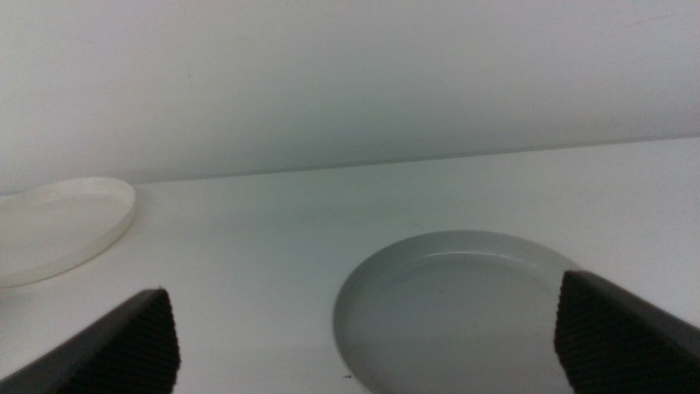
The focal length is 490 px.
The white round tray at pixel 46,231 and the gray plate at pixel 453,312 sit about 431 mm from each other.
